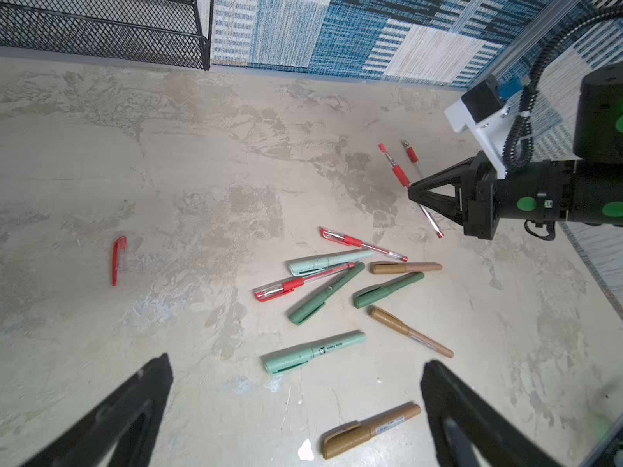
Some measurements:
If I'm looking through this camera, how far away is the spot at [97, 62] in mm? A rough figure will do. Tell me briefly.
About 360 millimeters from the camera.
Is the camera closer to the spot at [484, 67] than to the spot at [127, 169]? (yes/no)
No.
Figure out whether the held red pen located at [396, 171] or the loose red cap located at [121, 242] is nearer the camera. Tell me briefly.
The loose red cap is closer to the camera.
Depth reading at the spot at [508, 22] in mm? A rough figure will do. Tell me briefly.
Maybe 644 millimeters.
Need to know the nearer one: the spot at [212, 51] or the spot at [337, 100]. Tell me briefly.
Going with the spot at [212, 51].
